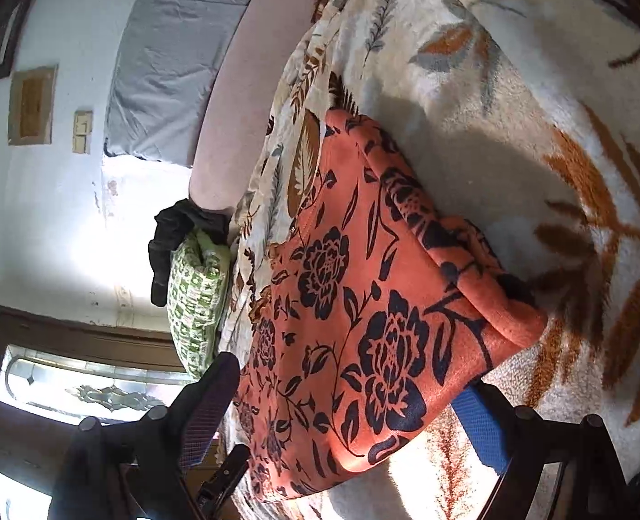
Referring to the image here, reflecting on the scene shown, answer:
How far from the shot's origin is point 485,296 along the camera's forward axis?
83mm

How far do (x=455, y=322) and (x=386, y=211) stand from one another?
0.239 ft

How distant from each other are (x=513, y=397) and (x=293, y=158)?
17.21 inches

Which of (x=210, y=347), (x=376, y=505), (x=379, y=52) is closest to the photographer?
(x=376, y=505)

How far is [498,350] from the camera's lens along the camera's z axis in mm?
75

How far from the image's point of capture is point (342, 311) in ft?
0.611

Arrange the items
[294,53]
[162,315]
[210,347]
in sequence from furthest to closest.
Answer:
[162,315], [210,347], [294,53]

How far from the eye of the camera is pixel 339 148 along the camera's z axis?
0.219 metres

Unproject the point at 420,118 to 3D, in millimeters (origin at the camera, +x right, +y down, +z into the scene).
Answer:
(69, -101, 170)

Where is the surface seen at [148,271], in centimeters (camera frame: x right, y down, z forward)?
(-83.1, 4.5, 117.1)

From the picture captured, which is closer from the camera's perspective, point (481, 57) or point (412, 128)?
point (481, 57)

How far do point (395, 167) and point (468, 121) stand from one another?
5.4cm

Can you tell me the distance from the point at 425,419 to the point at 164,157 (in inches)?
35.48

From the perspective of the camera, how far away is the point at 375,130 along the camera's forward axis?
0.184 meters

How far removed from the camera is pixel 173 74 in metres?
0.566

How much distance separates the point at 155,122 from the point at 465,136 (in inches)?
33.08

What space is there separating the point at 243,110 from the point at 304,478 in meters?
0.684

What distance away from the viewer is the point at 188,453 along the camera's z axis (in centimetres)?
6.2

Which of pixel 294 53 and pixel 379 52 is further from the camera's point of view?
pixel 294 53

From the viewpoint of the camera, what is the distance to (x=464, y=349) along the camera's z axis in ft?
0.280

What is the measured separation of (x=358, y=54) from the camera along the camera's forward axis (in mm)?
276

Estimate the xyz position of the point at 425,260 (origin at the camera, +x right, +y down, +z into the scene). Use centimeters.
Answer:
(4.5, 0.0, 11.3)

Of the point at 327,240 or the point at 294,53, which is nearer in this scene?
the point at 327,240
